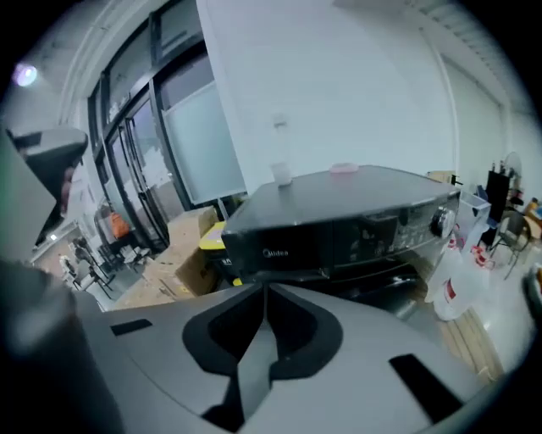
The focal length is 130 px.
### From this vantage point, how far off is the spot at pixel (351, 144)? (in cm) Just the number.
73

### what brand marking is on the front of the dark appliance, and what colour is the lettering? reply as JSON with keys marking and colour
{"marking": "Midea", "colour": "white"}

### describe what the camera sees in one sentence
A gripper is in front of a dark Midea appliance with a control panel, in a white-walled room with cardboard boxes, tall dark-framed windows and assorted clutter around it.

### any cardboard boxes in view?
Yes, on the left.

